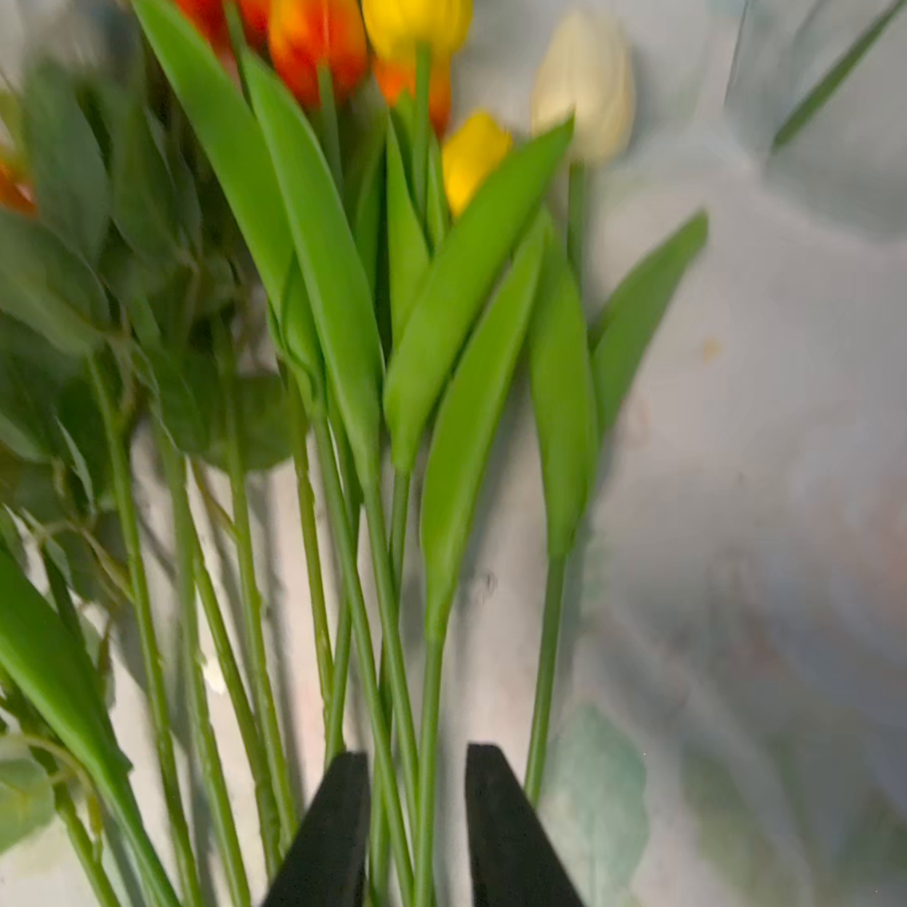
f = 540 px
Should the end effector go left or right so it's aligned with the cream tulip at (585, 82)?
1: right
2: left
1
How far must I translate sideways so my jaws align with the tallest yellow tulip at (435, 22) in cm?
right 0.8 centimetres
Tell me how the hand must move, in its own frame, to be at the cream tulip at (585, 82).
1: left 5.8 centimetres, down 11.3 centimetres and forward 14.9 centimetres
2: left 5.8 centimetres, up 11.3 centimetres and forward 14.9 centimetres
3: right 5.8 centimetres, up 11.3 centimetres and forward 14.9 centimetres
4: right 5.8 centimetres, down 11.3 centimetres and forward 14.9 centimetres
3
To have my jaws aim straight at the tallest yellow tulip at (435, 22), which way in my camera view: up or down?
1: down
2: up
2
